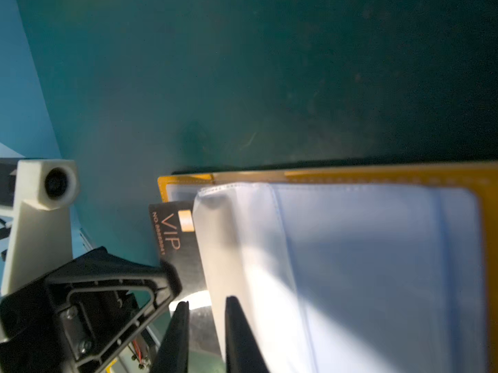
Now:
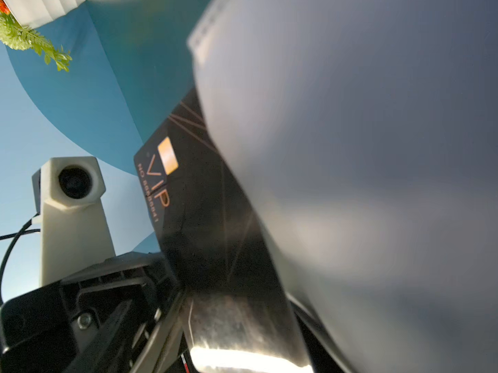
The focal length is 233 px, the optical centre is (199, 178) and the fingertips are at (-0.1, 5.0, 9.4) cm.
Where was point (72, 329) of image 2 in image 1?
[60, 319]
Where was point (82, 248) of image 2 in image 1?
[48, 245]
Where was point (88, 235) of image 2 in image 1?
[54, 233]
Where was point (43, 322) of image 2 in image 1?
[34, 315]
